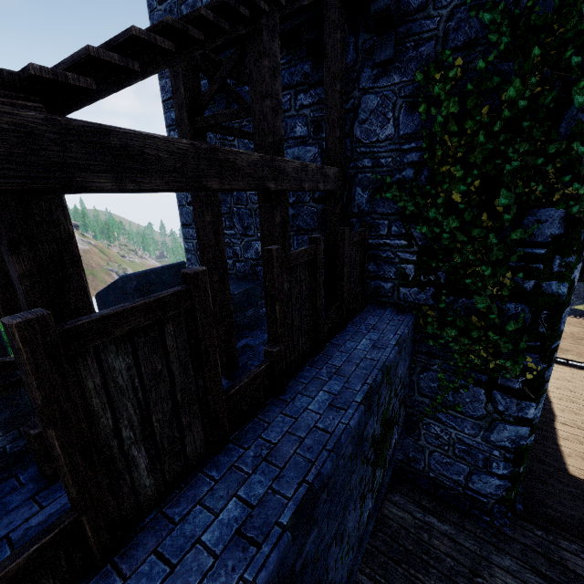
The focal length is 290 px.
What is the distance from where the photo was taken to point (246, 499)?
226 centimetres

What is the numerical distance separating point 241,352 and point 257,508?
437 cm

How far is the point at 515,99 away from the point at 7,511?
798cm

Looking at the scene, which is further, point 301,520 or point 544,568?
point 544,568

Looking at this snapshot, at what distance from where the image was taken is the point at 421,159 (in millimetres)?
4871

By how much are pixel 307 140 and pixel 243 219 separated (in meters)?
2.67

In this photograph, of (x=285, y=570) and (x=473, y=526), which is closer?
(x=285, y=570)

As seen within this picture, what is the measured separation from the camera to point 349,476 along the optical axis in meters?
3.12

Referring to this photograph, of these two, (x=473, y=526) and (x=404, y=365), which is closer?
(x=404, y=365)

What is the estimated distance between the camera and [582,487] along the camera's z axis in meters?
6.37

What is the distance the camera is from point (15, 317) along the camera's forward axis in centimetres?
138

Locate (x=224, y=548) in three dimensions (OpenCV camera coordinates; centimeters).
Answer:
(-45, 171, 194)

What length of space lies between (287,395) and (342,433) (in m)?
0.80

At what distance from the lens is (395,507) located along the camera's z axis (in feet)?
19.7

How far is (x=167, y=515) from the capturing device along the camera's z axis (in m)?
2.17

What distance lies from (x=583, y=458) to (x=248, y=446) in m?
8.98

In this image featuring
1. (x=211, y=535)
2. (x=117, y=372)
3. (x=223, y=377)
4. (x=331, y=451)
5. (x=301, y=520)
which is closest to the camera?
(x=117, y=372)

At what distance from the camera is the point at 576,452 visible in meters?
7.23

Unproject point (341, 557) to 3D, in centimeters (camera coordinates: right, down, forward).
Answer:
(57, 304, 334)

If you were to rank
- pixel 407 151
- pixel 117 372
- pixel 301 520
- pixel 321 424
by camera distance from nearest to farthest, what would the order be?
pixel 117 372
pixel 301 520
pixel 321 424
pixel 407 151

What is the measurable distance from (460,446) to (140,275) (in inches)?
275

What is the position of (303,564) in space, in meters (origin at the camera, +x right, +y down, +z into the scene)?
(0.09, 2.18, 2.34)

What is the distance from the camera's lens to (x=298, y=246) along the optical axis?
6.91 metres
